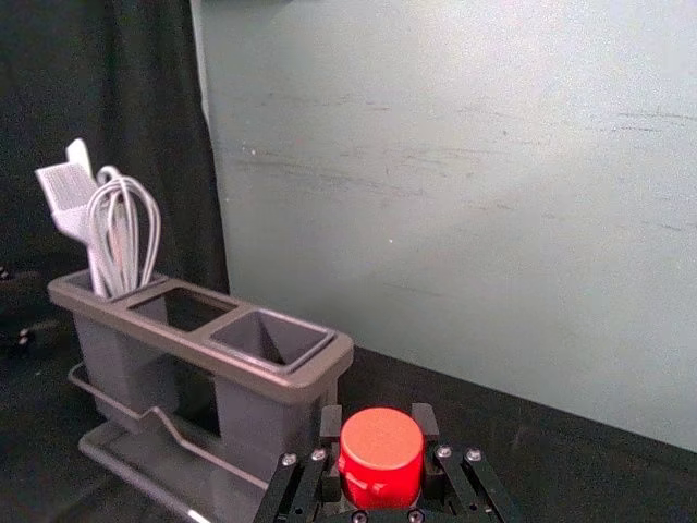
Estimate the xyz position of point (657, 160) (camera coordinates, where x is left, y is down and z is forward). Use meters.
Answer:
(-0.414, -0.136, 0.569)

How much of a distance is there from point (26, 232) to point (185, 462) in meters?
0.655

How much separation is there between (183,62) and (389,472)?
0.895 metres

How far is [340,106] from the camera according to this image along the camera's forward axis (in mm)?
761

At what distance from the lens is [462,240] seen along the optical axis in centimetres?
73.7

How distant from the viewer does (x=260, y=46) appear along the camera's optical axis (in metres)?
0.799

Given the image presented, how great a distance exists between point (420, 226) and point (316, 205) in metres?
0.218

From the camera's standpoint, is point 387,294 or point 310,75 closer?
point 310,75

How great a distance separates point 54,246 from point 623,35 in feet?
3.257

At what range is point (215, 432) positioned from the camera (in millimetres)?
397

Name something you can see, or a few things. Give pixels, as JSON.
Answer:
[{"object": "red cap", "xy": [381, 451]}]

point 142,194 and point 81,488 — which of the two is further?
point 81,488

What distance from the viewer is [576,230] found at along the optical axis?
0.645m

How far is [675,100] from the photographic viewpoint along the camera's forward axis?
1.768 feet

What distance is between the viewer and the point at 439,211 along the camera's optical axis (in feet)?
2.425

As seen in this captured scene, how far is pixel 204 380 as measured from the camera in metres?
0.473

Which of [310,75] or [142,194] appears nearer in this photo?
[142,194]

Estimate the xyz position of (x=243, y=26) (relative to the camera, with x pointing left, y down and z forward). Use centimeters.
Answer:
(19.7, -44.5, 80.3)
